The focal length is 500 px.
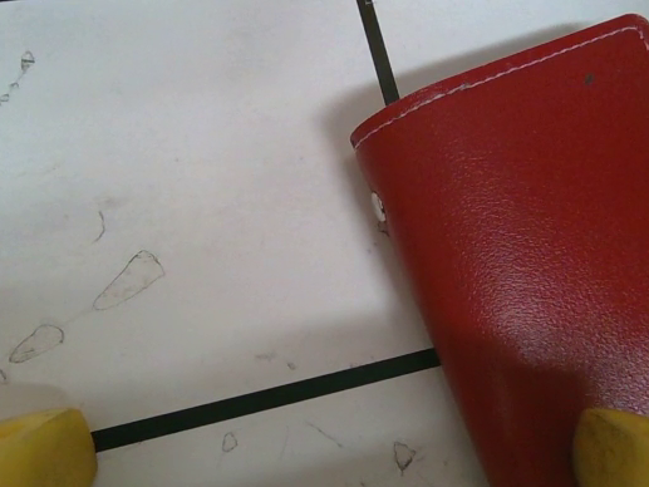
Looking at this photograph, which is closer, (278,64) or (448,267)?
(448,267)

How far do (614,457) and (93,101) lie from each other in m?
0.122

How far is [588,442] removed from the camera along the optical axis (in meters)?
0.089

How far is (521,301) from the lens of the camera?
0.093 metres

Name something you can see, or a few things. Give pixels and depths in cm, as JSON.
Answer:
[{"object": "card holder", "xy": [551, 222], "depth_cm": 9.7}]

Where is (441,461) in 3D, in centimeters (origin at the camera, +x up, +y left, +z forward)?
(-4.5, -2.4, 10.1)

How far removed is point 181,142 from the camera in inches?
4.28

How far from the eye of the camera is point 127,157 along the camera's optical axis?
0.350 feet

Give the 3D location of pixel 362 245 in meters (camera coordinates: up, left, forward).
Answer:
(0.000, -0.008, 0.109)

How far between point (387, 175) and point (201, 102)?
1.79 inches

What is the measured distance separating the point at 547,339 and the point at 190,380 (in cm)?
6.9

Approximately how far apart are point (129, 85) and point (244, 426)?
0.254ft

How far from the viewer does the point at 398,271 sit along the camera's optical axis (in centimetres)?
10.9

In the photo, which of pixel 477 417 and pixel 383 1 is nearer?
pixel 477 417

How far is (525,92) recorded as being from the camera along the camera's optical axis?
102 millimetres

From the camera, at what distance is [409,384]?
103mm

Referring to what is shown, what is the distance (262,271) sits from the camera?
0.344 ft
